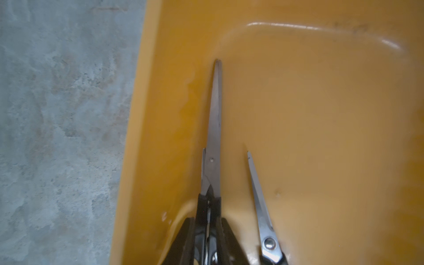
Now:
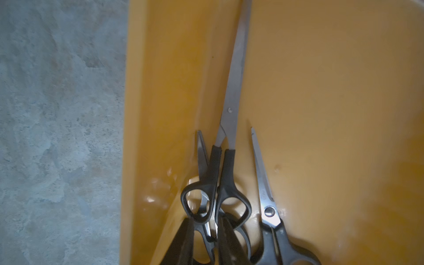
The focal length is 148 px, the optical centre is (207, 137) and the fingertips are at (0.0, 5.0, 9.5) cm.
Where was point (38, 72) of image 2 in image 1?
[24, 139]
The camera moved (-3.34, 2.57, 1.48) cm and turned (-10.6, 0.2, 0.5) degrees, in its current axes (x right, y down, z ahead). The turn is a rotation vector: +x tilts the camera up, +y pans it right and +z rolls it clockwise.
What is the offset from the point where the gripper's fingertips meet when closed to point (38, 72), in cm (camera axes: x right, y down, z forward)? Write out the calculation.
Same point in image 1: (24, 139)
Lens distortion: small, but non-square pixels can throw off triangulation
Estimated depth ≈ 11.6 cm
Right of the camera ≈ -13.2 cm
Down from the camera ≈ -4.8 cm
Offset = (right, down, depth) - fingertips = (-13.2, -4.8, 11.6) - (0.0, 5.0, 9.5) = (-13.2, -9.8, 2.1) cm
Is that point where the fingertips would close? no
